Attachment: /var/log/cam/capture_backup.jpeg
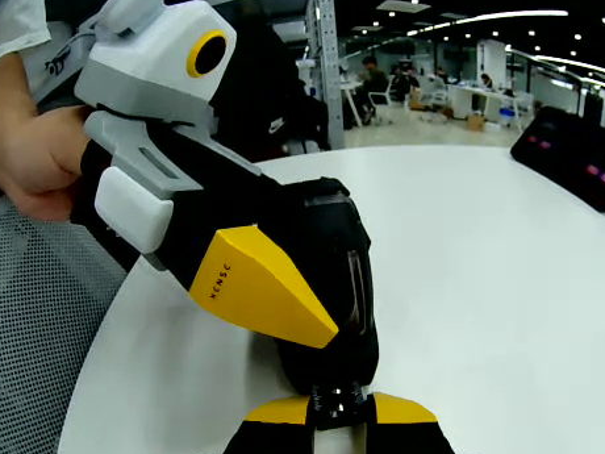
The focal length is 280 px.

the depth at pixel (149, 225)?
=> 8.0 centimeters
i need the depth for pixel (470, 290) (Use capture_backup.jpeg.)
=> 16.3 centimeters
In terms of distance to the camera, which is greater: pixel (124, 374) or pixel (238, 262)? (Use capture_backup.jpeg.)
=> pixel (124, 374)
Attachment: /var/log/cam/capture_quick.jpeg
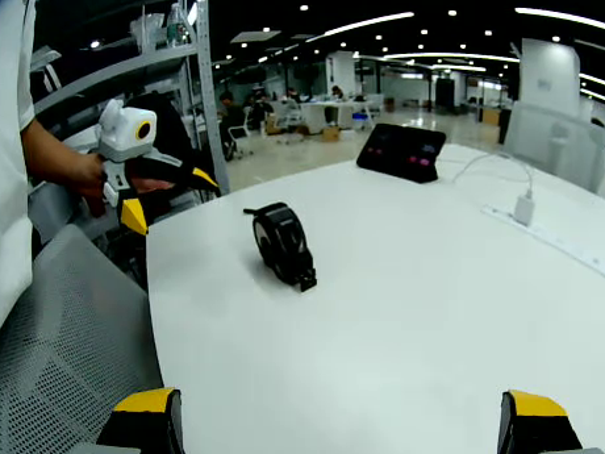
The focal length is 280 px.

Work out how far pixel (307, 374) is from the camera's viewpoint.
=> 22.0 centimeters
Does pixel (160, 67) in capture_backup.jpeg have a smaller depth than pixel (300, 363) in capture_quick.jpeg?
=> yes
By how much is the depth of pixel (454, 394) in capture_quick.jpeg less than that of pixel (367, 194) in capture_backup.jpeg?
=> 13.3 centimeters
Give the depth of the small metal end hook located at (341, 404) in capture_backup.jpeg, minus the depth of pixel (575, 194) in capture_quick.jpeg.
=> -42.6 centimeters
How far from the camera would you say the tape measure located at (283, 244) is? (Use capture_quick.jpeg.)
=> 31.7 centimeters
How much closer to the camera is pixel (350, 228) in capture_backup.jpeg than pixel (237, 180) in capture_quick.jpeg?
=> 285.5 centimeters
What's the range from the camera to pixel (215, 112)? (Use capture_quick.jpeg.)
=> 98.4 centimeters
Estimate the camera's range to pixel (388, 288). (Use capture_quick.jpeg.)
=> 30.4 centimeters
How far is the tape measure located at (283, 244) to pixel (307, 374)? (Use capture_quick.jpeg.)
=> 14.8 centimeters
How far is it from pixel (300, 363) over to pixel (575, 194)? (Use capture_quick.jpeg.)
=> 88.6 centimeters
